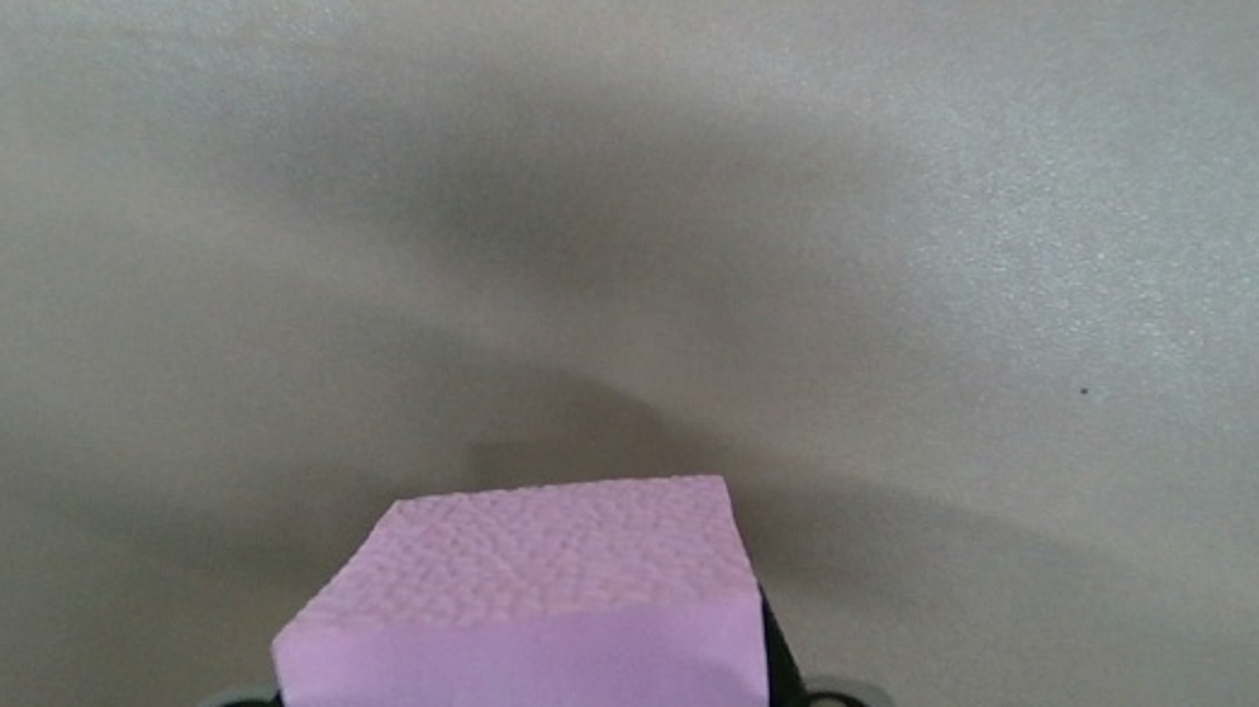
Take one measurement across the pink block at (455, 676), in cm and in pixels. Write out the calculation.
Physical size ≈ 6.0 cm
Endpoints: (279, 684), (764, 663)
Apparent size = sqrt((764 - 279)^2 + (684 - 663)^2) = 485 px
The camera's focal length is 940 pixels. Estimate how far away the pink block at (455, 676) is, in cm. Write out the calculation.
Distance from the camera = focal length * physical size / apparent size = 940 * 6.0 / 485 = 11.6 cm
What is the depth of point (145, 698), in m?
0.24
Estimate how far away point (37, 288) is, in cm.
23.7
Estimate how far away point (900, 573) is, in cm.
20.1
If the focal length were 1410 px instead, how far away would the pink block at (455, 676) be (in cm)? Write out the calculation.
Distance from the camera = focal length * physical size / apparent size = 1410 * 6.0 / 485 = 17.4 cm
